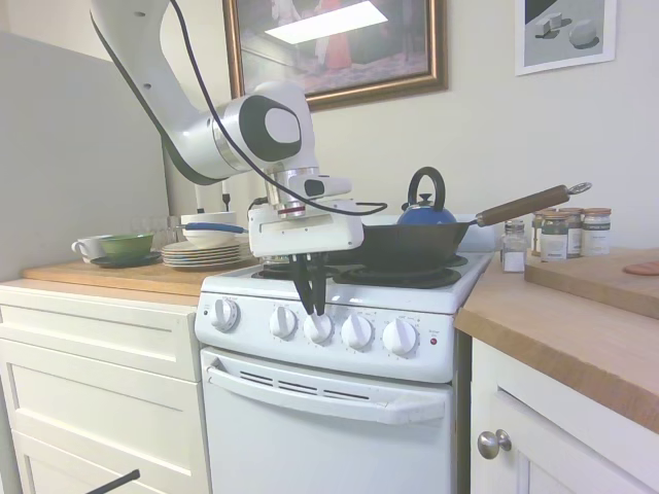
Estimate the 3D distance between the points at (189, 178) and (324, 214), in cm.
19.8
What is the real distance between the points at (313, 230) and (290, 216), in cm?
4.5
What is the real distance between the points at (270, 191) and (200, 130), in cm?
13.0
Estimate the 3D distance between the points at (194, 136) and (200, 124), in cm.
1.8
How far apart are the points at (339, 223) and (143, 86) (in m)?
0.30
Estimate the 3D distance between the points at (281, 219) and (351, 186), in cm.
12.1
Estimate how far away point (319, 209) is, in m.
0.59
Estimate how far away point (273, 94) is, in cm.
55.8
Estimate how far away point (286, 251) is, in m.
0.64
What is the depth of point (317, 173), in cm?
60.9
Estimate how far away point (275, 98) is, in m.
0.56
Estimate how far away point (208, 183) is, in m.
0.60
